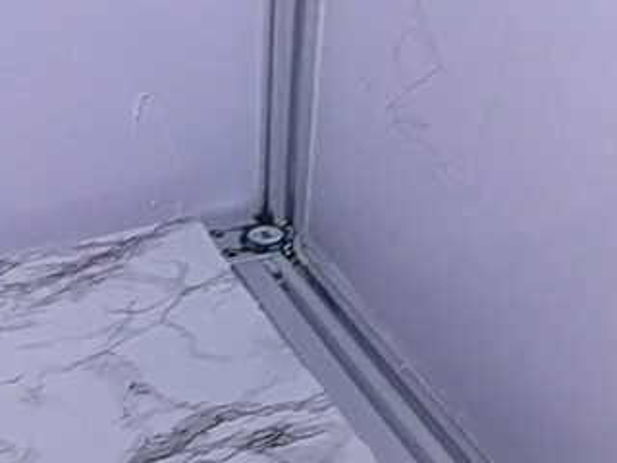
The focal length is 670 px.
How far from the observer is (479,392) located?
0.359 meters

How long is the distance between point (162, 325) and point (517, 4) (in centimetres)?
26.7

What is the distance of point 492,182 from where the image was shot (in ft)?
1.062

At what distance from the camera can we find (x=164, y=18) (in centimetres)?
43.5

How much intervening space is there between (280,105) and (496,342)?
245mm

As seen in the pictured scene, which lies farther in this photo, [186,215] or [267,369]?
[186,215]

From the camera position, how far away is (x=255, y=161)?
52.5 centimetres

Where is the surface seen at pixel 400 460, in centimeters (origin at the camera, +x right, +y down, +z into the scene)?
(4.6, 11.6, 32.2)

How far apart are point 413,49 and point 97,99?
0.724 feet

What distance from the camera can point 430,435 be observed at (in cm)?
36.1

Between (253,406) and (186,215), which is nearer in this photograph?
(253,406)

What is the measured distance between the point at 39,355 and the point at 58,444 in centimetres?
7.4

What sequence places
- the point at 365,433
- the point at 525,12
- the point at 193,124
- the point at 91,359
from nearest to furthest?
the point at 525,12 < the point at 365,433 < the point at 91,359 < the point at 193,124

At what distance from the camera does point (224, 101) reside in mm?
488

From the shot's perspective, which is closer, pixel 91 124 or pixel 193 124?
pixel 91 124

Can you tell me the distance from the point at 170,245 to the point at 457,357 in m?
0.219

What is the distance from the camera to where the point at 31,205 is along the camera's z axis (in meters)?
0.458

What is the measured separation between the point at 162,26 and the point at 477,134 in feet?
0.771

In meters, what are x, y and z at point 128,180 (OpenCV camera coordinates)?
(-0.135, -0.039, 0.486)

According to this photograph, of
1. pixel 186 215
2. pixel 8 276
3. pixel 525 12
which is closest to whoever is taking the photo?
pixel 525 12

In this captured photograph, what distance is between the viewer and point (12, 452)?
29.9cm

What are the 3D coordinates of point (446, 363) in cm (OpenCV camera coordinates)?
(8.2, 7.8, 38.3)

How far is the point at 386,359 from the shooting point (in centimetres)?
42.3
